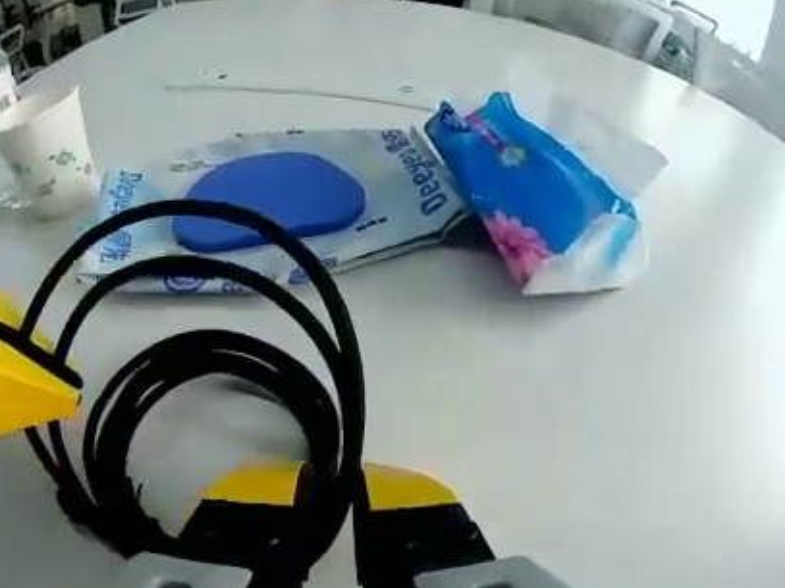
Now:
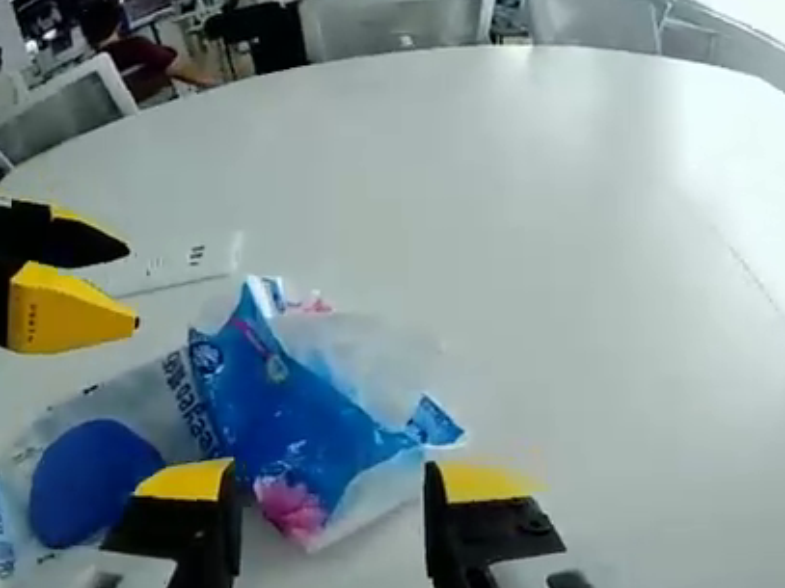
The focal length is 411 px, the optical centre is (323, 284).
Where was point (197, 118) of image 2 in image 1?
[381, 16]
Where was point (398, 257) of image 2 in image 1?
hidden
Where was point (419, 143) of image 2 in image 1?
[593, 98]
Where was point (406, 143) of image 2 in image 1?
[583, 94]
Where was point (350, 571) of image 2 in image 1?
[535, 340]
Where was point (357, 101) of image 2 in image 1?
[541, 53]
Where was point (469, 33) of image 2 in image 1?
[639, 48]
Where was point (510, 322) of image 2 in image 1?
[658, 227]
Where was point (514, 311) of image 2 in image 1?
[660, 222]
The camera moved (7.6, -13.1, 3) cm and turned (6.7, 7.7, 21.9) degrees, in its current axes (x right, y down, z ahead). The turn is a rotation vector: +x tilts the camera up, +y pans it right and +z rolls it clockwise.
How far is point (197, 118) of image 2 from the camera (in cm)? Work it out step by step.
Match in image 1: (381, 16)
Lens distortion: too large to triangulate
Estimated depth ≈ 67.1 cm
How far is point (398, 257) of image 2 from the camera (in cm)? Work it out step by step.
Match in image 1: hidden, so can't triangulate
Estimated depth ≈ 31.9 cm
